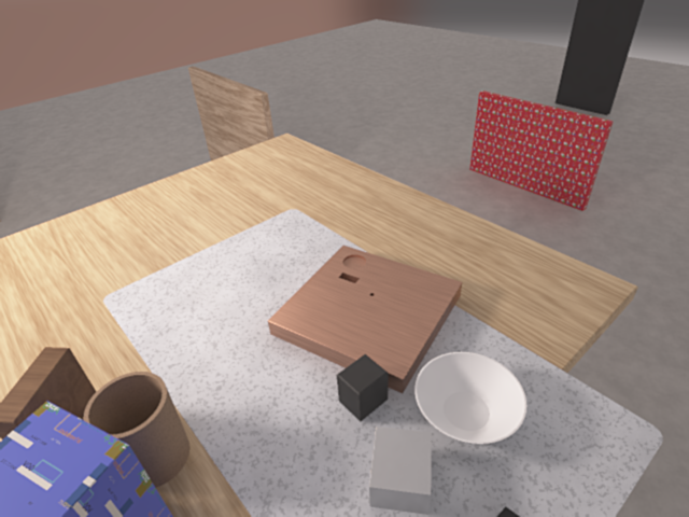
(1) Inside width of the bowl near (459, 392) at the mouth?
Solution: approximately 11.1 centimeters
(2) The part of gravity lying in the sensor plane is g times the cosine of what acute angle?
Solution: approximately 37 degrees
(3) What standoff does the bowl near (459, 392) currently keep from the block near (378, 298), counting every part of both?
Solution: approximately 1.6 centimeters
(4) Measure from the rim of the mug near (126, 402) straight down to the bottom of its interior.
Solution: approximately 9.2 centimeters
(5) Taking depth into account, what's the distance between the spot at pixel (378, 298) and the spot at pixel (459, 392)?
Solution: approximately 16.3 centimeters
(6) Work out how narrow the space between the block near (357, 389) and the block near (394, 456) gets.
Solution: approximately 3.3 centimeters
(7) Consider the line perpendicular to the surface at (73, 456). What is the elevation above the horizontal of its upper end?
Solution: approximately 90 degrees
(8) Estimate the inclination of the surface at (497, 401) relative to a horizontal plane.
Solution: approximately 39 degrees
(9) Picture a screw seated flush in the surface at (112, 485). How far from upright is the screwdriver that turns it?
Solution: approximately 90 degrees
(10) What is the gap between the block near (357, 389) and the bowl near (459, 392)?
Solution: approximately 3.0 centimeters
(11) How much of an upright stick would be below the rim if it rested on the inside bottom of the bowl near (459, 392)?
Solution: approximately 3.1 centimeters
